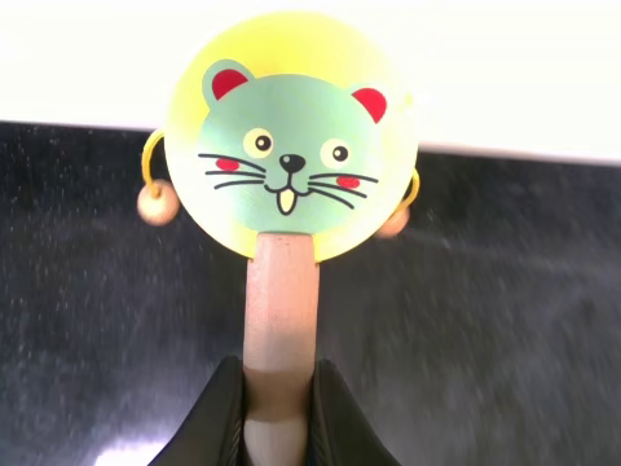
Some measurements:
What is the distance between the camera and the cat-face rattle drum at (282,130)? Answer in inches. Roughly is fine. The cat-face rattle drum at (282,130) sits about 3 in away.
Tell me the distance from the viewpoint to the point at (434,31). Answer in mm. It's roughly 191 mm from the lens.
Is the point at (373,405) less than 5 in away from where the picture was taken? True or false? False.
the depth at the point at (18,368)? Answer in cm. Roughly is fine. 21 cm.
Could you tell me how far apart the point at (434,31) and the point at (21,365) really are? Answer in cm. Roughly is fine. Around 26 cm, point to point.
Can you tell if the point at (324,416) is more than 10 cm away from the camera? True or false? False.
